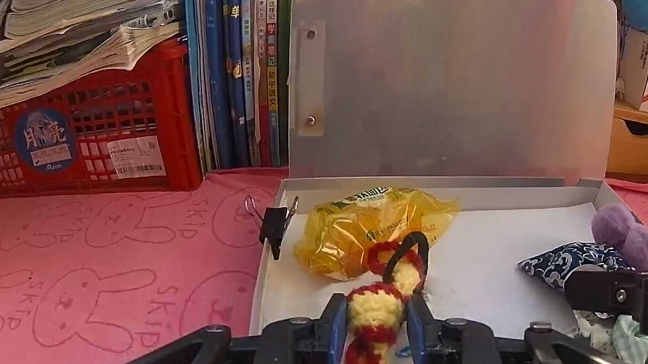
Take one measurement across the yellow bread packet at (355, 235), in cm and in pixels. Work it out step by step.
Real span ~ 11.4 cm
Edges: (294, 254), (459, 203)
Span in pixels = sqrt((459 - 294)**2 + (254 - 203)**2) = 173 px
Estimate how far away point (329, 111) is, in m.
0.309
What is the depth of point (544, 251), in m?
0.282
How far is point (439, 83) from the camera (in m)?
0.319
